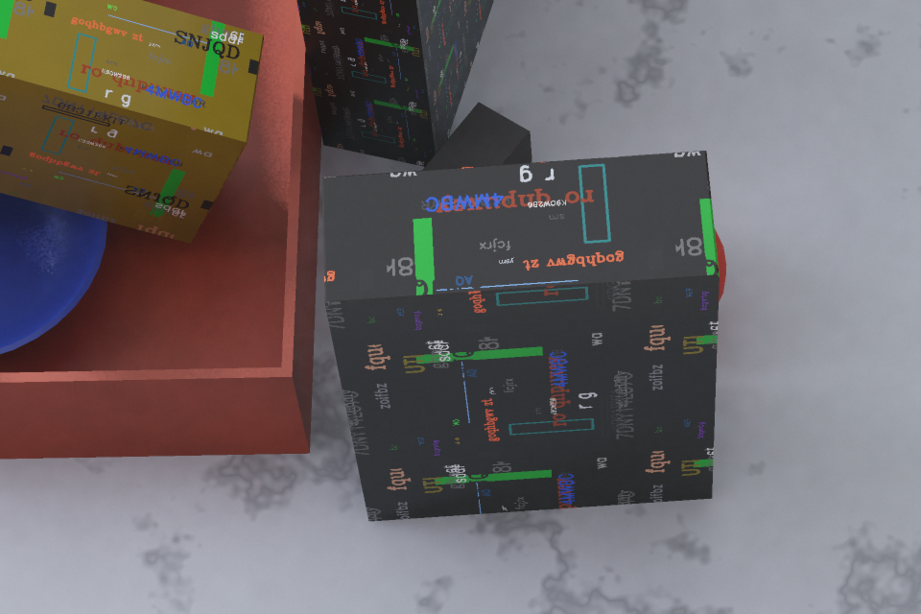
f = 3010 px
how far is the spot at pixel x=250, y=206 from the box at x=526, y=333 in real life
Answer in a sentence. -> I'd say 27 cm.
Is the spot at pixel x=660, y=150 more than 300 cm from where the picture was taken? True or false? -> False.
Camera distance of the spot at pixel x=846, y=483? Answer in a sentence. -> I'd say 135 cm.
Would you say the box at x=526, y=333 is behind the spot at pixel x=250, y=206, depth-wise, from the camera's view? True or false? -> False.
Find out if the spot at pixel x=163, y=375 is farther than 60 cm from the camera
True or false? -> True.
